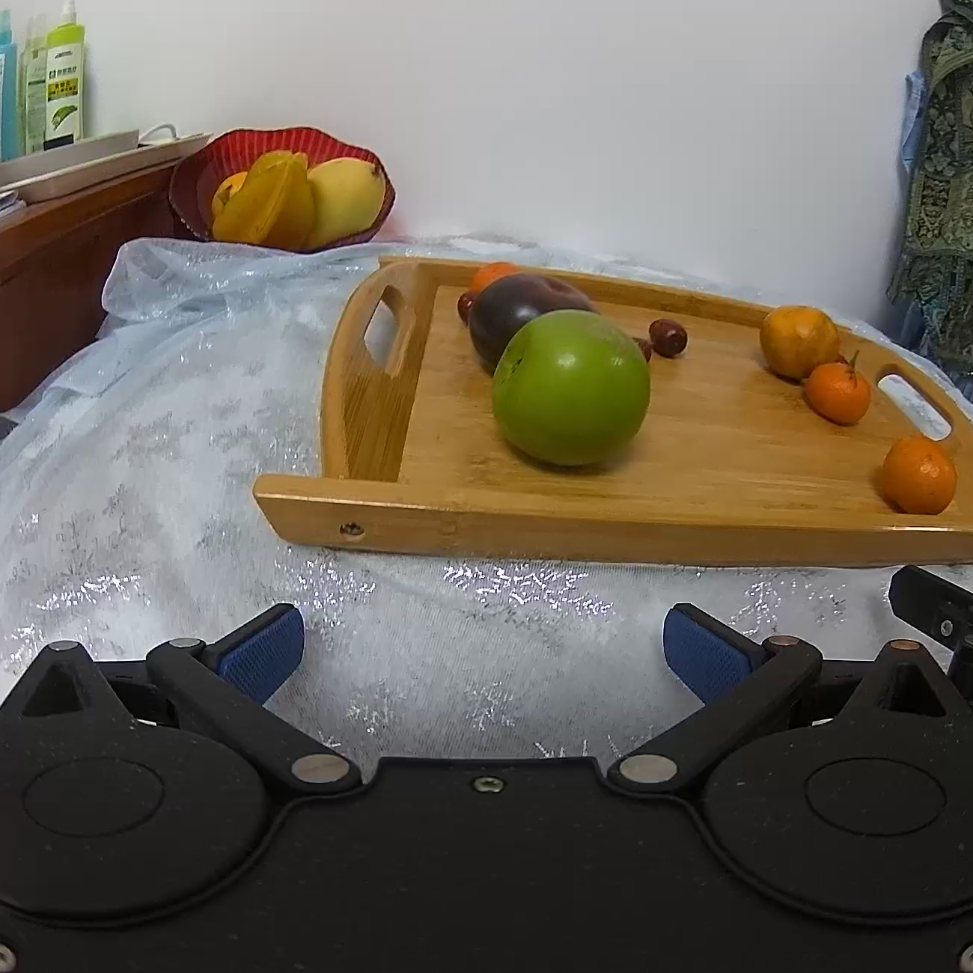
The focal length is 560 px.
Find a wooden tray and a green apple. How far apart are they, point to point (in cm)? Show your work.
Wooden tray: at (715, 528), depth ≈ 17.6 cm
Green apple: at (571, 388), depth ≈ 18.8 cm
Offset in the image plane ≈ 6.8 cm
Depth offset = 18.8 - 17.6 = 1.2 cm
Total distance = √(offset in the image plane² + depth offset²) = √(6.8² + 1.2²) = 6.9 cm
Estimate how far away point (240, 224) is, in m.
0.395
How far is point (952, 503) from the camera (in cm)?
23.3
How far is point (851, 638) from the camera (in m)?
0.171
